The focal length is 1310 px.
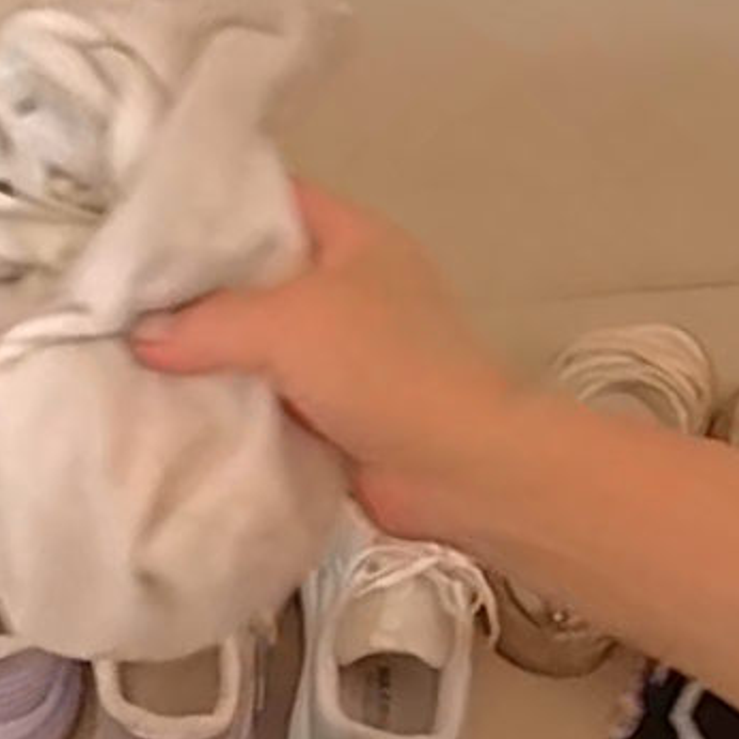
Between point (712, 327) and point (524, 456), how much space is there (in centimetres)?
67.6

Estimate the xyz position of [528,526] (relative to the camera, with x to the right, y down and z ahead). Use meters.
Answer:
(0.039, 0.039, 0.324)

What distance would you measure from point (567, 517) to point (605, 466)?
0.015m

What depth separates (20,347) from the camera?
1.116 ft

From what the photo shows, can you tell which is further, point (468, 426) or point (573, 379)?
point (573, 379)

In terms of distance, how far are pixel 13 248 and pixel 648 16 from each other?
88.5 centimetres

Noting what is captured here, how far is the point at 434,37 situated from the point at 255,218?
891 millimetres

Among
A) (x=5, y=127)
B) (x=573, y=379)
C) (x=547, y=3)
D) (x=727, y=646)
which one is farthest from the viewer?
(x=547, y=3)

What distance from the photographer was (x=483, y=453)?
0.327 metres

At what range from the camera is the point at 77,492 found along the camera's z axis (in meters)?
0.336

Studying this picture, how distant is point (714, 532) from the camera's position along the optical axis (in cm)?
30.8

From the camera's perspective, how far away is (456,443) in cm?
32.8

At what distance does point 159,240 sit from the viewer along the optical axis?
33.7 centimetres

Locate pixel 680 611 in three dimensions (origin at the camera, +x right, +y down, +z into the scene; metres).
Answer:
(0.074, 0.058, 0.314)

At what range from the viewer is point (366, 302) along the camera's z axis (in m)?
0.333

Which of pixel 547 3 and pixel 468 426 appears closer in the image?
pixel 468 426

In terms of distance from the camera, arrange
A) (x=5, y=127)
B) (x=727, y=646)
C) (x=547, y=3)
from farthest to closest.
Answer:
(x=547, y=3)
(x=5, y=127)
(x=727, y=646)

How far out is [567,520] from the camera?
1.050 feet

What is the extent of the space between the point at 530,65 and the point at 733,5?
16.9cm

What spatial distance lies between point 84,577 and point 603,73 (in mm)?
930

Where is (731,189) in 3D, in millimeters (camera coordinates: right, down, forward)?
(296, -146, 1126)

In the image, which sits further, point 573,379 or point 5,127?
point 573,379

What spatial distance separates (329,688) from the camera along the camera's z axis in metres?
0.671
